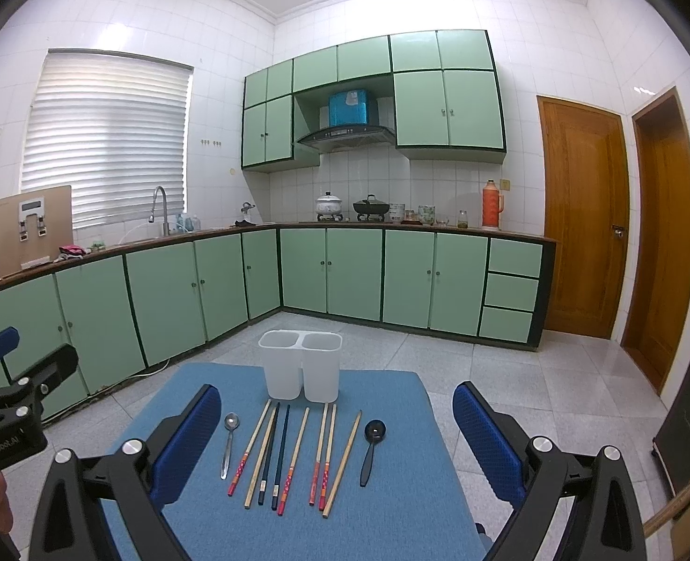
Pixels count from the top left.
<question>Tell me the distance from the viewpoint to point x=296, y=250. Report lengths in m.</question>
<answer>2.357 m</answer>
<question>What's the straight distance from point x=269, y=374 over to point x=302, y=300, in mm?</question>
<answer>1948 mm</answer>
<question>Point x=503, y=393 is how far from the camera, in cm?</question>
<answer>127.2 cm</answer>
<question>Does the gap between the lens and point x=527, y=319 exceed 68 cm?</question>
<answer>yes</answer>
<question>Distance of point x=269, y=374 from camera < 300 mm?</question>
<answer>no</answer>
